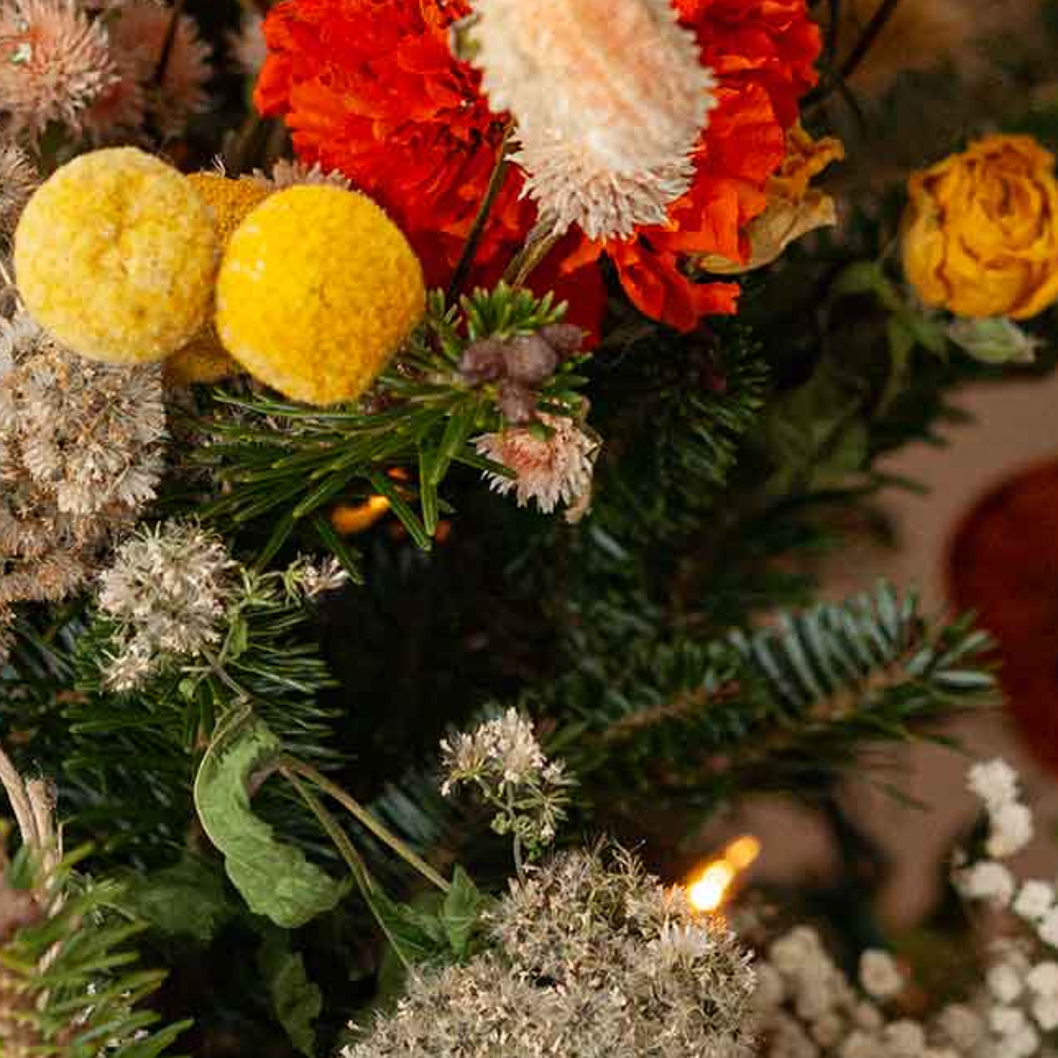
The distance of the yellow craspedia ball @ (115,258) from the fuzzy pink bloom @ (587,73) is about 0.064 metres.
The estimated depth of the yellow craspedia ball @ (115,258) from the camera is 0.413 metres.
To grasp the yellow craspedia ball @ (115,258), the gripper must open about 0.024 metres.
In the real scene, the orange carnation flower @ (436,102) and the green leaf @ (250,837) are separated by 0.088 metres, point to point.
